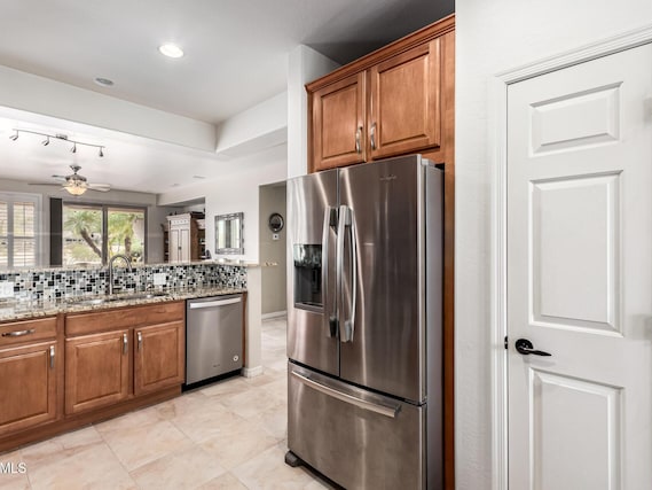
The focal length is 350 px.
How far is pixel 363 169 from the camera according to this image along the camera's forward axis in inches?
71.0

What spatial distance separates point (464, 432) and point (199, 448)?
5.72 feet

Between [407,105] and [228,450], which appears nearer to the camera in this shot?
[407,105]

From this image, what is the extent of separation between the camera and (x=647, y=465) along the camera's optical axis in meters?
1.29

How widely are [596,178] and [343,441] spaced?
1.71 meters

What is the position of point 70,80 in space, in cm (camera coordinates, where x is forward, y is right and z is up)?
(284, -218, 139)

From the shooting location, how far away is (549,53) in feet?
4.85

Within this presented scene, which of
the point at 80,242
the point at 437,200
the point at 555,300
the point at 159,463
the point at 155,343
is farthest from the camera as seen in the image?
the point at 80,242

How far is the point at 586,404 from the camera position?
140cm

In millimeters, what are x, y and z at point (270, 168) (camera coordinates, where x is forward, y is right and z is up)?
(5789, -939, 1294)

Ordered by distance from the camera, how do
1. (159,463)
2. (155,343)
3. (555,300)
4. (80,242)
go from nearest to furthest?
(555,300)
(159,463)
(155,343)
(80,242)

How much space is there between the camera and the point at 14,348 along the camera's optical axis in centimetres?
221

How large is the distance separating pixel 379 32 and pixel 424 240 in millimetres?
1551

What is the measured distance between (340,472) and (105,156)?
214 inches

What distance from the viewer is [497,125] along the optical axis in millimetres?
1601

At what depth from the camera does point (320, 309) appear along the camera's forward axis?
2024mm

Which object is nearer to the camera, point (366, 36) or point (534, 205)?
point (534, 205)

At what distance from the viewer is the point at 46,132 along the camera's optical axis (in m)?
3.97

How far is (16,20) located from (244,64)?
1410mm

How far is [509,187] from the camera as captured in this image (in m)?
1.58

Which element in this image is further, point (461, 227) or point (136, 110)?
point (136, 110)

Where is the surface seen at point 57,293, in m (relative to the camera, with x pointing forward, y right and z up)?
(2.86, -2.30, -0.41)

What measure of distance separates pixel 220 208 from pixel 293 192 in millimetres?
5232
